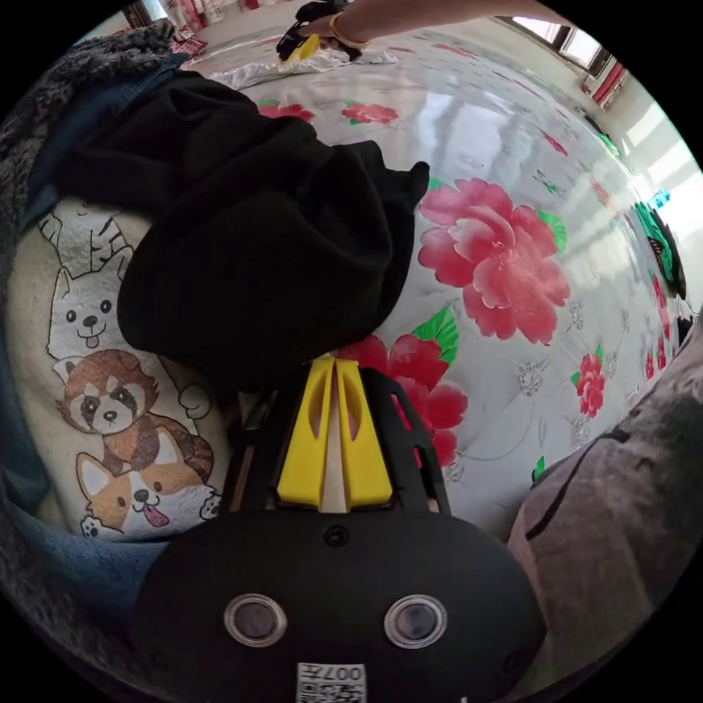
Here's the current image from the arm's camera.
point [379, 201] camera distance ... 108 mm.
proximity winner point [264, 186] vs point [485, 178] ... Point [264, 186].
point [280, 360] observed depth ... 93 mm.
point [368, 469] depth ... 66 mm.
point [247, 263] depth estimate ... 67 mm.
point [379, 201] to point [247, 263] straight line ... 82 mm.
